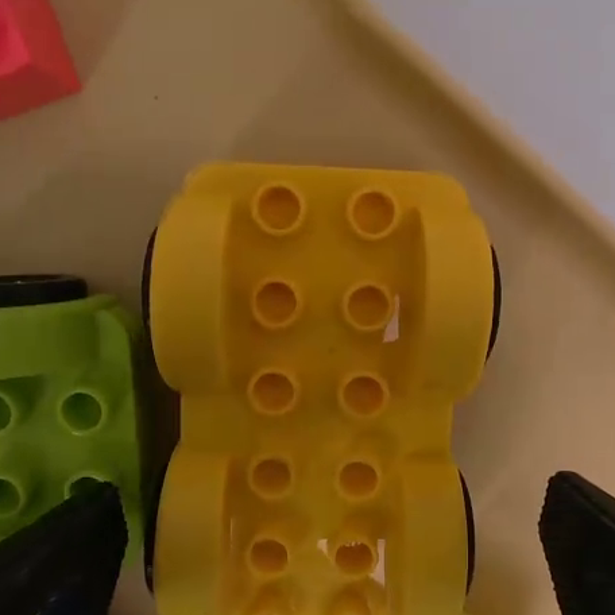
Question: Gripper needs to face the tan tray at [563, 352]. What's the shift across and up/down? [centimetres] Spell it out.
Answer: Right: five centimetres, then up: one centimetre

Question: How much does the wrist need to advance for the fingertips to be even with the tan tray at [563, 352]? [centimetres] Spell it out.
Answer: Four centimetres

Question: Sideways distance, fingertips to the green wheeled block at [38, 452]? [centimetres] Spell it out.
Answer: Left: five centimetres

